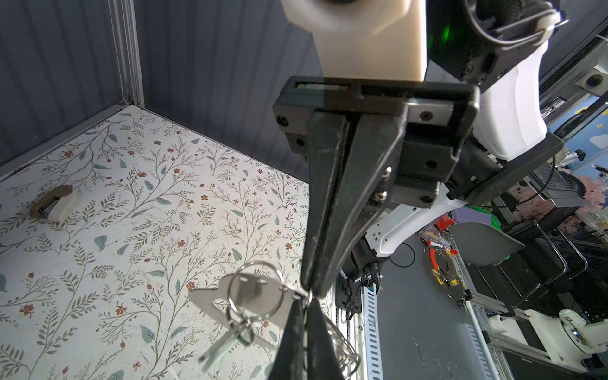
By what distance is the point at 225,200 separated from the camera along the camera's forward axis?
577 mm

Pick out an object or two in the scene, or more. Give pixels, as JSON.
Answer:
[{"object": "keyring", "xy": [260, 296]}]

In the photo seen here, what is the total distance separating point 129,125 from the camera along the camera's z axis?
596 millimetres

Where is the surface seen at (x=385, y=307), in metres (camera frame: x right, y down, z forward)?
(0.219, 0.294, 0.575)

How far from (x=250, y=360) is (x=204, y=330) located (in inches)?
3.90

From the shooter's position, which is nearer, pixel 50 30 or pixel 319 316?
pixel 319 316

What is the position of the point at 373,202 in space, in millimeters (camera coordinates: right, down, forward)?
(42, 7, 128)

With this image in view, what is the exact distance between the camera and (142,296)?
0.381 meters

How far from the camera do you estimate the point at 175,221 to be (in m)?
0.487

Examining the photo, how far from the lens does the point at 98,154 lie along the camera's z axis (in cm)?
51.0

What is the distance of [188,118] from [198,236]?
0.425 metres

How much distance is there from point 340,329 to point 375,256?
0.178 metres

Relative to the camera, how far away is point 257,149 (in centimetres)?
75.7

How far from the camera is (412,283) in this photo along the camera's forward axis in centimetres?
66.9

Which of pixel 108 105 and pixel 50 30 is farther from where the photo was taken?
pixel 108 105

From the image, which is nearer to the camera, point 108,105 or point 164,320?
point 164,320

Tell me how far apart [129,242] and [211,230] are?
6.04 inches

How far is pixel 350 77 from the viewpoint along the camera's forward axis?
11.4 centimetres
